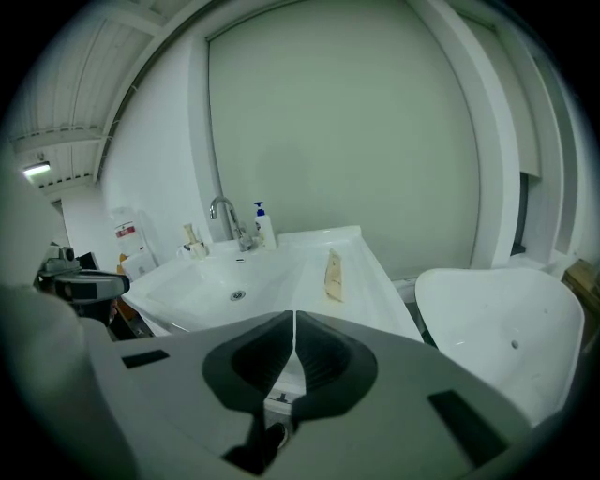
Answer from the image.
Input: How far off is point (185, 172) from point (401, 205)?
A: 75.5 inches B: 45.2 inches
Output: B
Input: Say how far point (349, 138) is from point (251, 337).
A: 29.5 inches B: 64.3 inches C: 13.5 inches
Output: A
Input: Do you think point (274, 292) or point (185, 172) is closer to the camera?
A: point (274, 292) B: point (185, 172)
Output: A
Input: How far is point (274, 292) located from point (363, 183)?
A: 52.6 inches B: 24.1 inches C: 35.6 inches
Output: B
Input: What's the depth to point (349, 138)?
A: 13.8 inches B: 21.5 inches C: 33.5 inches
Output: B
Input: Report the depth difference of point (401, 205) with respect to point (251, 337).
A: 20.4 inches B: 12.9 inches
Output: A
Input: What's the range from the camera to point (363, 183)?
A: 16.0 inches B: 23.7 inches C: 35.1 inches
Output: B
